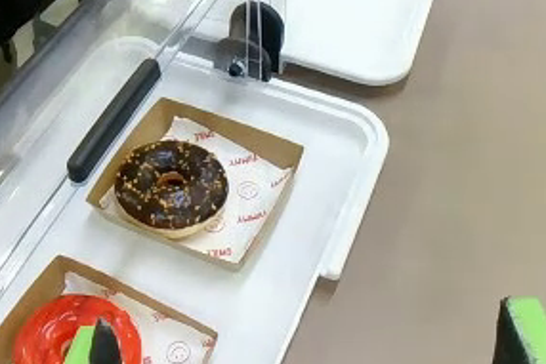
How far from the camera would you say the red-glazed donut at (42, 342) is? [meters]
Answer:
About 0.462m
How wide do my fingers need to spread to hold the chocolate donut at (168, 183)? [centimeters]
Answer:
About 9.3cm
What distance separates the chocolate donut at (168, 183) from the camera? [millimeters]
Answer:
About 562mm
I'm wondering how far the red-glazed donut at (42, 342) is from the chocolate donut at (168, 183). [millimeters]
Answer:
About 167mm
